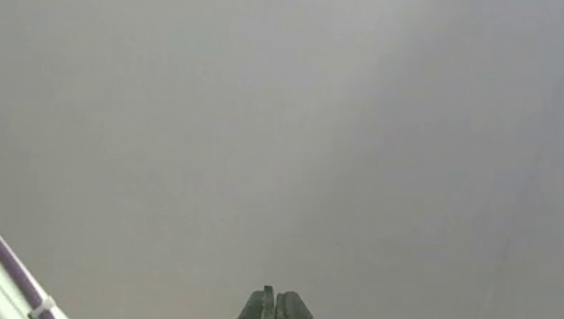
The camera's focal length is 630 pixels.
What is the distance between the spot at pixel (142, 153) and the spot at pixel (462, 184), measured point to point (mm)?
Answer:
462
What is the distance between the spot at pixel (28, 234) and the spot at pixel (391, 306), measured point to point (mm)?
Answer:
522
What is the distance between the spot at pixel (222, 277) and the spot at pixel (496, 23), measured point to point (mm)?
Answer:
505
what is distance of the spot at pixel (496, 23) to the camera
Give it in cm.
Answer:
85
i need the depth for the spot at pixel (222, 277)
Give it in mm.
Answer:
830
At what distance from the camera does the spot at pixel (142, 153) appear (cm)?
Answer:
75
